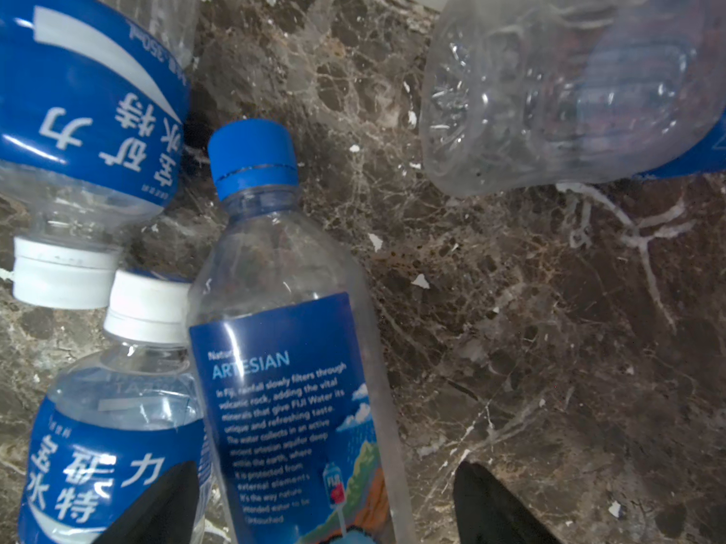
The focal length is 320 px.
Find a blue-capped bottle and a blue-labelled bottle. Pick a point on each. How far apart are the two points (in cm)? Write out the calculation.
Blue-capped bottle: pixel (284, 328), depth ~ 9.1 cm
Blue-labelled bottle: pixel (117, 426), depth ~ 10.0 cm
Offset in the image plane ~ 6.0 cm
Depth offset = 10.0 - 9.1 = 0.9 cm
Distance = sqrt(offset in the image plane**2 + depth offset**2) = sqrt(6.0**2 + 0.9**2) = 6.1 cm
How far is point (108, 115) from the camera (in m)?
0.096
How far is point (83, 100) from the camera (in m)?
0.092
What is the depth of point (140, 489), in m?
0.102
